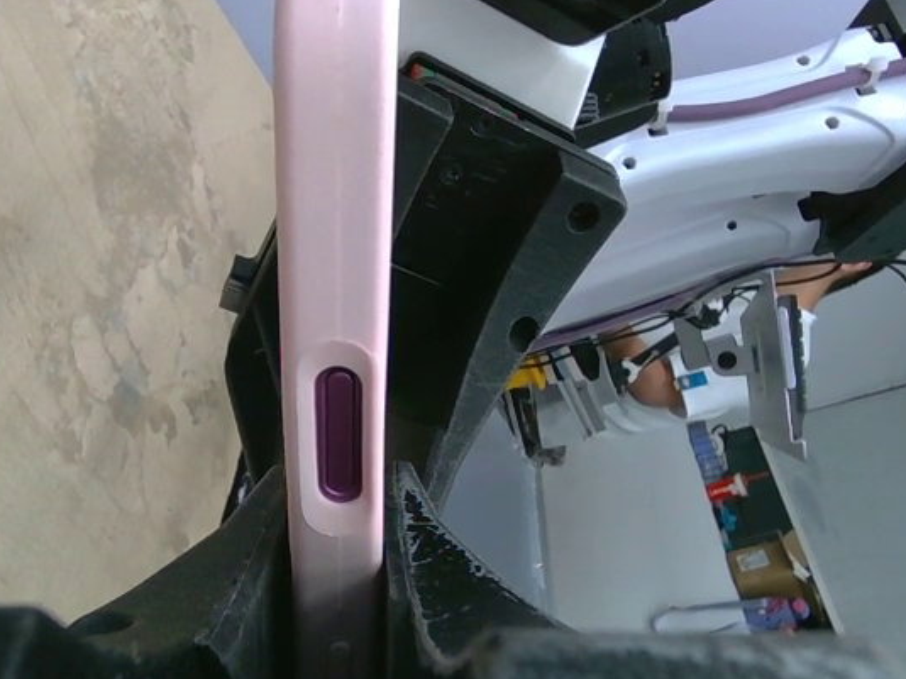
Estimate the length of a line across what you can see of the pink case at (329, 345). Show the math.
Real size ~ 1.2 cm
Edges: (282, 344), (387, 347)
Size in the image = sqrt((387 - 282)**2 + (347 - 344)**2) = 105 px
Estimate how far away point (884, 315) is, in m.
2.813
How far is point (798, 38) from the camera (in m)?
0.637
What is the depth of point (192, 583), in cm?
8.4
